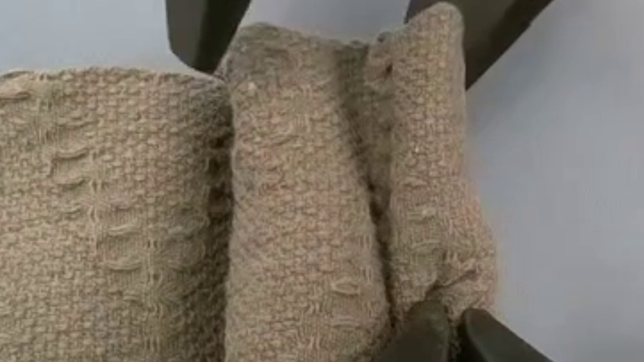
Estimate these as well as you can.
Question: Work out how far the point at <343, 225> is from the camera's viewpoint.
Answer: 11.2 centimeters

Question: What's the distance to the point at <525, 132> from the camera position?
Answer: 15.4 centimeters

Question: Looking at this photo, is the point at <543, 168> farther from the camera than the point at <86, 243>? (Y/N)
Answer: Y

Question: The point at <580, 134> — depth?
Answer: 15.7 centimeters

Question: Can you tell how far the point at <99, 9> is from the camera?
Answer: 15.2 centimeters

